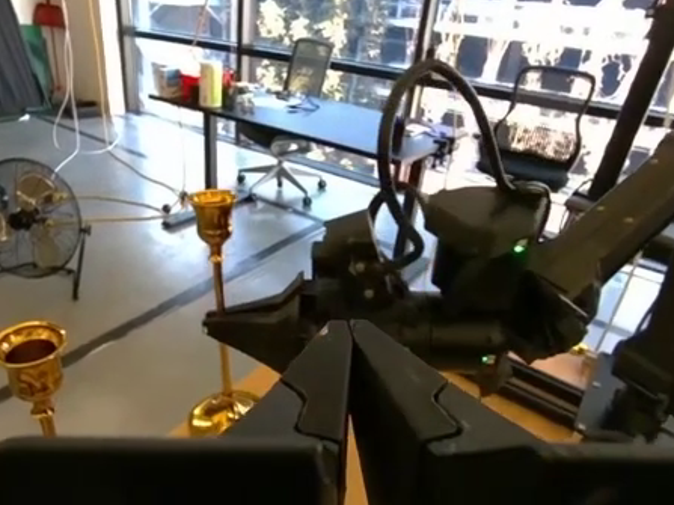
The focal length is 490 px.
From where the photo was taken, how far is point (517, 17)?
3085 millimetres

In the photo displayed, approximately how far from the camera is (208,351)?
77.88 inches

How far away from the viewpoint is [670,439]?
0.648 meters

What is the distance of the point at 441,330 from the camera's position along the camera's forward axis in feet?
1.086

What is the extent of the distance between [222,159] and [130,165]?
72.4 centimetres

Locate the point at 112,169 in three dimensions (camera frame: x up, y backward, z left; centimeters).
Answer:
(63.1, -358.6, 171.1)

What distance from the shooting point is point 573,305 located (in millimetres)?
353

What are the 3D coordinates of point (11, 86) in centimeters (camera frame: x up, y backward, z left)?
(154.7, -429.9, 303.3)

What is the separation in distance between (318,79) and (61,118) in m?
2.805

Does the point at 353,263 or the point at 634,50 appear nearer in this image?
the point at 353,263

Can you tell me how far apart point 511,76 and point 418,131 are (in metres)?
1.288

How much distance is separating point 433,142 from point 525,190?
6.620 ft

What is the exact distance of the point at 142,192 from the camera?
328.6 cm

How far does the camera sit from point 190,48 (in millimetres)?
4365

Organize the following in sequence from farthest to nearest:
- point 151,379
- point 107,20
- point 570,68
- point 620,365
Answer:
point 107,20 > point 570,68 > point 151,379 > point 620,365

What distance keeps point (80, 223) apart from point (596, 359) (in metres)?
2.112

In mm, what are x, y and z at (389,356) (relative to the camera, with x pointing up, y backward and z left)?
(-18, -86, -9)

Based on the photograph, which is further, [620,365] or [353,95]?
[353,95]

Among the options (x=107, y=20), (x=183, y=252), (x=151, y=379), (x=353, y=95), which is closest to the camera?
(x=151, y=379)

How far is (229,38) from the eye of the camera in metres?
4.139

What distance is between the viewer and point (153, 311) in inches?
85.36

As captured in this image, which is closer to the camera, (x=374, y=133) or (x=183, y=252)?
(x=374, y=133)

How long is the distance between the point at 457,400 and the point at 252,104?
261.2 centimetres
